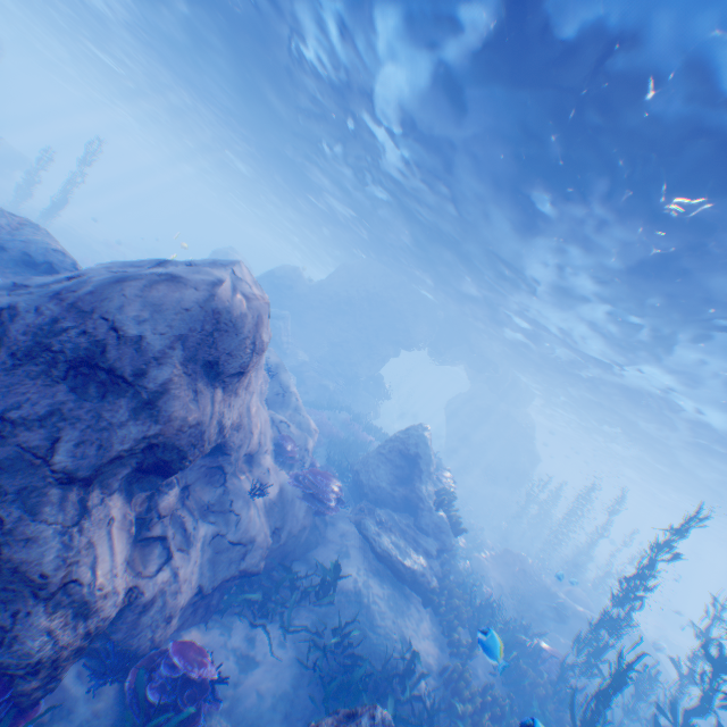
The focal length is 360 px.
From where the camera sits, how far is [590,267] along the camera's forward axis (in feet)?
41.8

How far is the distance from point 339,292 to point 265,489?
22.7 metres

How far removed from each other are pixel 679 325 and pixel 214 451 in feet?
49.7

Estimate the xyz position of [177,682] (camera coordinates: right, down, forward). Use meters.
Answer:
(-2.66, 4.56, 5.21)

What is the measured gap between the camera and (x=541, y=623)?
16.2 metres

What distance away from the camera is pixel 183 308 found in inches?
212

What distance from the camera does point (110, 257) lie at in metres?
32.8

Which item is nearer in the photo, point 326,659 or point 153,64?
point 326,659

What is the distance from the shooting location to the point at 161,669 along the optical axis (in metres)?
5.38

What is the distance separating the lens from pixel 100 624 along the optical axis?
450 centimetres

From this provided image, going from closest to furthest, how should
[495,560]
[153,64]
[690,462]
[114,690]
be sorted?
[114,690], [495,560], [153,64], [690,462]

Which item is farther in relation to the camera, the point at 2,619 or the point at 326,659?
the point at 326,659

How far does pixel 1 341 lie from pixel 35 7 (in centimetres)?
3831

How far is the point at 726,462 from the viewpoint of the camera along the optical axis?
837 inches

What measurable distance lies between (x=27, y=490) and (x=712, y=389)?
21072mm

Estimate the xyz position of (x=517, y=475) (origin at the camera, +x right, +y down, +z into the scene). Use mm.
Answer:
(14569, 10591, 34406)

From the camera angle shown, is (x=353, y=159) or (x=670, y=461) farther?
(x=670, y=461)

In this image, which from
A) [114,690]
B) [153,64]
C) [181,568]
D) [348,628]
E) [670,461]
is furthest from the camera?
[670,461]

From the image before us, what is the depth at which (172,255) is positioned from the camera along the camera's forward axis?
79250 mm

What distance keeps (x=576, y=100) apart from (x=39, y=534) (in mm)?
11753

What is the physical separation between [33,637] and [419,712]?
23.1 feet

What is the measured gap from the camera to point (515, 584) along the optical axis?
55.9ft

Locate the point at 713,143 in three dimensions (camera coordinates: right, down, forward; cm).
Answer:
(665, -417, 690)
